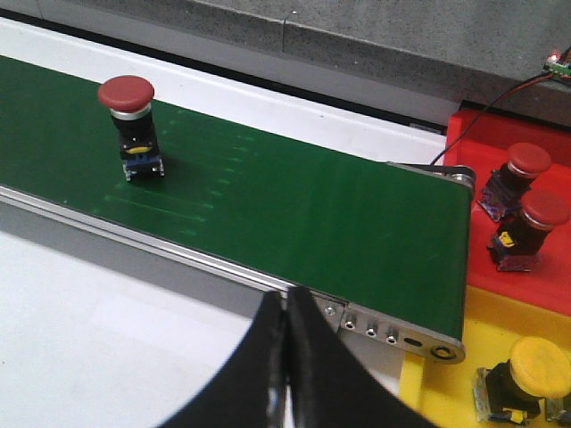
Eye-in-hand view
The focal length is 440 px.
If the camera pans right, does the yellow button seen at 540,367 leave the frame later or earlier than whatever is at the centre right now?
Later.
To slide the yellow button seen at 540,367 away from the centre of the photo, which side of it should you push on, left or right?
Left.
